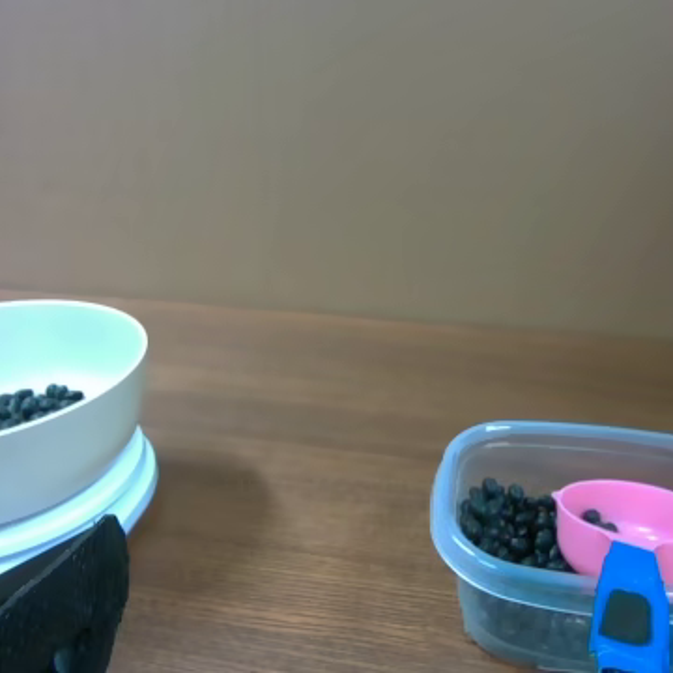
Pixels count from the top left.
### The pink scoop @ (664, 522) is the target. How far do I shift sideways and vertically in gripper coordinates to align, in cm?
right: 12.5cm / down: 14.9cm

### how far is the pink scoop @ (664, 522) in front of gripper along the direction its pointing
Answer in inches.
6.9in

